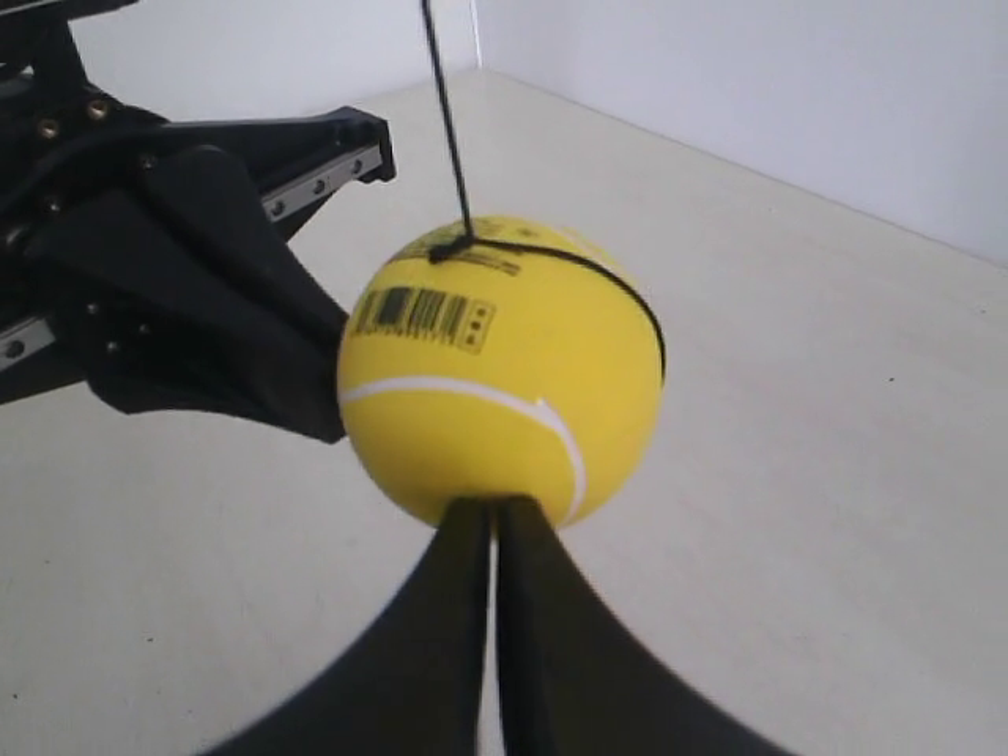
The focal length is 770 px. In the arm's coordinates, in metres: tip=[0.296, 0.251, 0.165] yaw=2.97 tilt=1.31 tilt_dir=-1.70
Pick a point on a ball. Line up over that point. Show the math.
Ball: at (501, 388)
Spot straight below the gripper: (498, 553)
Gap right in the image: about 0.004 m
Gap up in the image: about 0.007 m
Image right, in the arm's axes = (cos(yaw), sin(yaw)) = (cos(2.97), sin(2.97)) = (-0.985, 0.171)
Image up, in the arm's axes = (-sin(yaw), cos(yaw)) = (-0.171, -0.985)
Move = gap right * image right + gap up * image up = 0.004 * (-0.985, 0.171) + 0.007 * (-0.171, -0.985) = (-0.005, -0.006) m
Target = tip + move = (0.296, 0.251) + (-0.005, -0.006) = (0.291, 0.245) m
Length of the move = sqrt((-0.005)^2 + (-0.006)^2) = 0.008 m
Already lined up (within 0.02 m)? 0.008 < 0.02, so yes
